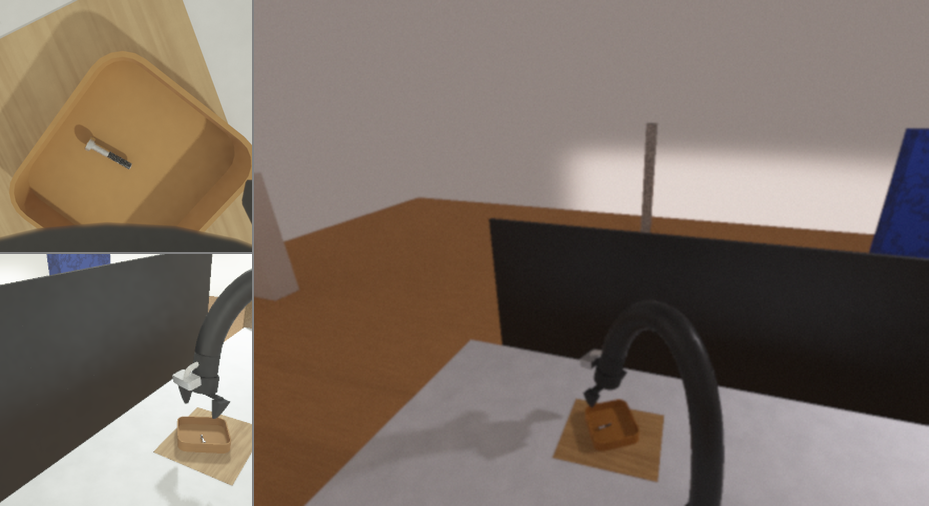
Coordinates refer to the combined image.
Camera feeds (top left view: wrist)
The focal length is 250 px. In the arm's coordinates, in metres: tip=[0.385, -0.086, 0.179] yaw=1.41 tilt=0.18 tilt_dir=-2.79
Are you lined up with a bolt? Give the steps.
Bolt: at (107, 153)
Where the gripper would land: (117, 135)
Gap right in the image ≈ -0.008 m
Gap up in the image ≈ -0.011 m
Image right, in the arm's axes = (cos(yaw), sin(yaw)) = (cos(1.41), sin(1.41)) = (0.160, 0.987)
Image up, in the arm's axes = (-sin(yaw), cos(yaw)) = (-0.987, 0.160)
Move = gap right × image right + gap up × image up = -0.008 × (0.160, 0.987) + (-0.011) × (-0.987, 0.160) = (0.010, -0.010) m
Goal = tip + move = (0.385, -0.086) + (0.010, -0.010) = (0.395, -0.096) m
Distance to move = √(0.010² + (-0.010)²) = 0.014 m
Lined up (within 0.02 m)? 0.014 < 0.02, so yes
